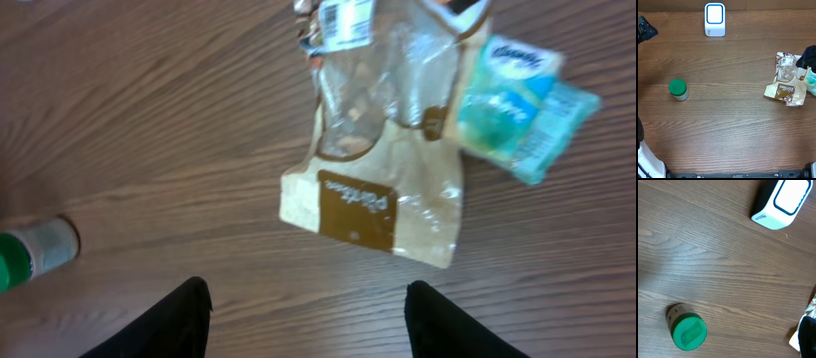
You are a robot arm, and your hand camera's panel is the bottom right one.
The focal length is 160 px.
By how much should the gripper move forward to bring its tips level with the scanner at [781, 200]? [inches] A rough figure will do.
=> 12 inches
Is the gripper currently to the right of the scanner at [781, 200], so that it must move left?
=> no
